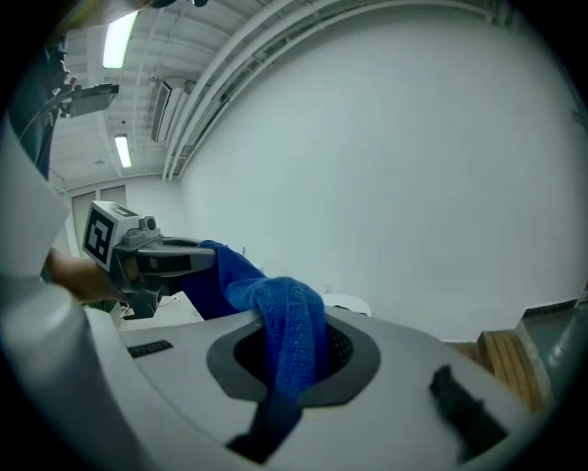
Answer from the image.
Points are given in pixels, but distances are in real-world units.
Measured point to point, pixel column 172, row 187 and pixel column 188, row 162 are 1.2 metres apart.
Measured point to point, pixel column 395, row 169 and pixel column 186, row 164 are 3.7 metres apart.
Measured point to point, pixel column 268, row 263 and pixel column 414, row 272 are 1.3 metres apart.
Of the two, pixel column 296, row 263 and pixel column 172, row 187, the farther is pixel column 172, row 187.
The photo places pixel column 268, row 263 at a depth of 1.5 metres.
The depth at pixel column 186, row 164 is 2.4 metres.
